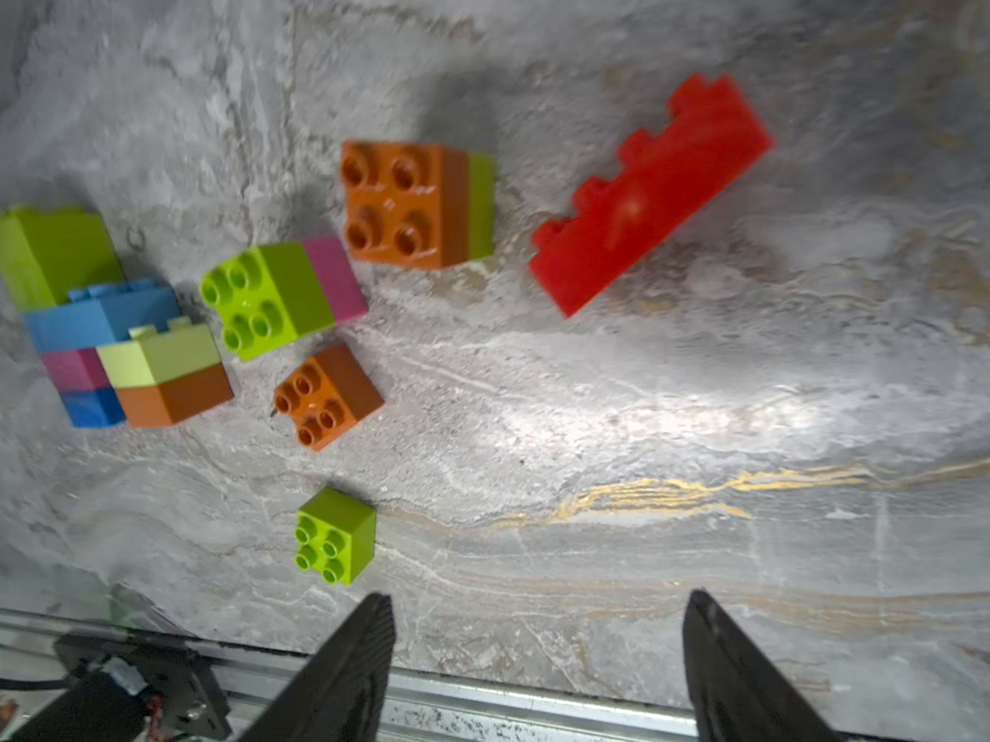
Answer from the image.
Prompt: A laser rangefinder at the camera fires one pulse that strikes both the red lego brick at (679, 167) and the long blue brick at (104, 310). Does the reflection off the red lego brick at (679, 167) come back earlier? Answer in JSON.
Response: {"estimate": "yes"}

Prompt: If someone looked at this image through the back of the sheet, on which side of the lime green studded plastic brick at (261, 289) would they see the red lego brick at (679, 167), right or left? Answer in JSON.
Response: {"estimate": "left"}

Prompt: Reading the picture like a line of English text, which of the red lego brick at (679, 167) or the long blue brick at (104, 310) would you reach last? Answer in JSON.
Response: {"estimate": "the red lego brick"}

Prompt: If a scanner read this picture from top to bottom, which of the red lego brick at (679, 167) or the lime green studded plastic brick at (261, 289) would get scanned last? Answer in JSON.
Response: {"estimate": "the lime green studded plastic brick"}

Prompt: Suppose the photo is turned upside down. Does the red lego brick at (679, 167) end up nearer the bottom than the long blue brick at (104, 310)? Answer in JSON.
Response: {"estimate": "yes"}

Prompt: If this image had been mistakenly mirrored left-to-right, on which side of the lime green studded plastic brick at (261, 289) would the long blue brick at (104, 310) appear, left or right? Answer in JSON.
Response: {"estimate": "right"}

